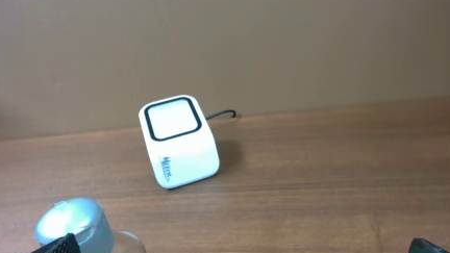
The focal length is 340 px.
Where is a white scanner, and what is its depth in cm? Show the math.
Pixel: (179, 141)
Endpoints: (147, 150), (209, 130)
Size in pixels = sqrt((209 - 147)^2 + (150 - 130)^2) = 65 px
Actual size ≈ 8.8 cm
Depth = focal length * actual size / size in pixels = 340 * 8.8 / 65 = 46.0 cm
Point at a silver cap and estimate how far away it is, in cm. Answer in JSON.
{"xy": [75, 216], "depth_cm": 16.0}
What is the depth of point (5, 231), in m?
0.432
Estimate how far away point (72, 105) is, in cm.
66.8
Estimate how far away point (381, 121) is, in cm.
53.6
